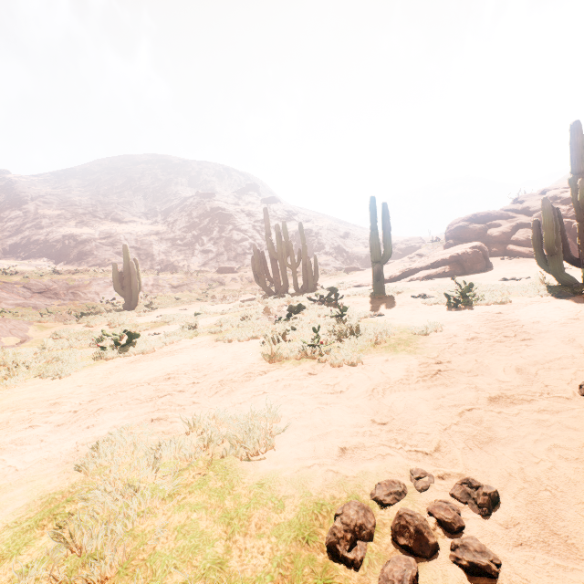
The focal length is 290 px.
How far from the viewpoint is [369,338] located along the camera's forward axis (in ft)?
15.8

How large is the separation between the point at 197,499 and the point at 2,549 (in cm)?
101

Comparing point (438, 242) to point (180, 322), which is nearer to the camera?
point (180, 322)

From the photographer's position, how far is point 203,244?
5072cm

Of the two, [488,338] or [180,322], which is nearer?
[488,338]

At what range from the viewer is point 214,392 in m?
3.46

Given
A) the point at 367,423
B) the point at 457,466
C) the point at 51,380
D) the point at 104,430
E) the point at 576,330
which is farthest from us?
the point at 51,380

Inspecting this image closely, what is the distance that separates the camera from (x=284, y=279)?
1797 cm

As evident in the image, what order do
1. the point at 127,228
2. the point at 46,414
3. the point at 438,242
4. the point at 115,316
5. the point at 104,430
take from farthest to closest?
the point at 127,228, the point at 438,242, the point at 115,316, the point at 46,414, the point at 104,430

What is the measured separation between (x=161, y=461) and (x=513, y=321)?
5.51 m

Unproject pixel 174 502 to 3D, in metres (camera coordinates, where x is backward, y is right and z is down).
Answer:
(-1.77, -0.71, 1.28)

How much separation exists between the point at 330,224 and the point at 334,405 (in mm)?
55448

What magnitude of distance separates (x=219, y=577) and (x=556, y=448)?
2013 millimetres

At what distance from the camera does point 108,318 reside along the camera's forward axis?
11.9 meters

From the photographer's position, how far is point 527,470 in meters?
1.64

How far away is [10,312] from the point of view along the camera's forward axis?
16.1 meters

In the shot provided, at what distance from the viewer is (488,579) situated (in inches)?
44.4

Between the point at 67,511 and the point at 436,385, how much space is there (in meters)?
3.02

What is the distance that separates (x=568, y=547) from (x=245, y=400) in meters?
2.53

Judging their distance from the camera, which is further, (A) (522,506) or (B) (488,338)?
(B) (488,338)

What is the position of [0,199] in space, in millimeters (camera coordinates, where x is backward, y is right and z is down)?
(-63688, -63588, -20201)

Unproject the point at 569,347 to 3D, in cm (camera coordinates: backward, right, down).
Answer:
(-347, 330, 66)

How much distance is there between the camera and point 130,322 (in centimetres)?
1102
